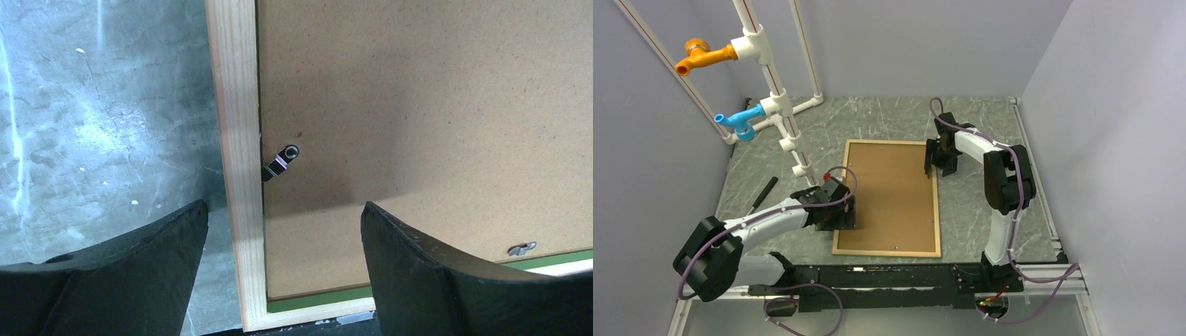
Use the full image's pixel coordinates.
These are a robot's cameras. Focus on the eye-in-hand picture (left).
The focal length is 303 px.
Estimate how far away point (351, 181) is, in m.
0.153
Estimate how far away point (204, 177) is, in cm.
14.4
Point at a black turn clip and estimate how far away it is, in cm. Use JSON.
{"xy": [280, 159], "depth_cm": 13.9}
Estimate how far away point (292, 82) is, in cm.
12.3
